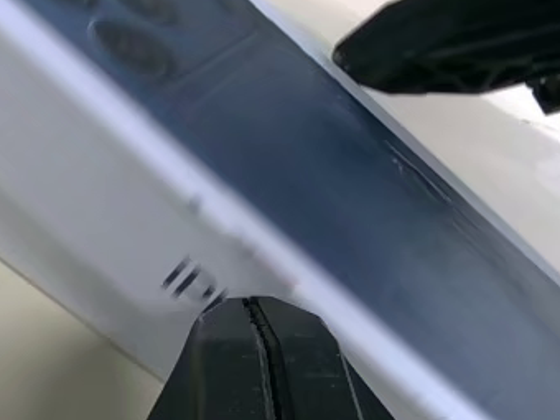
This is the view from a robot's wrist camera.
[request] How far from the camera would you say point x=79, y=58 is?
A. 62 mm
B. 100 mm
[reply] B
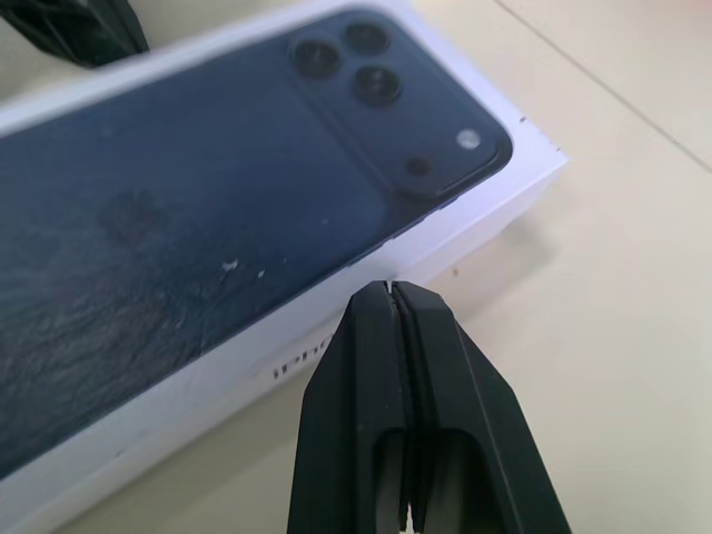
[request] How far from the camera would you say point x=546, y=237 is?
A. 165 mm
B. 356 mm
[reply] A
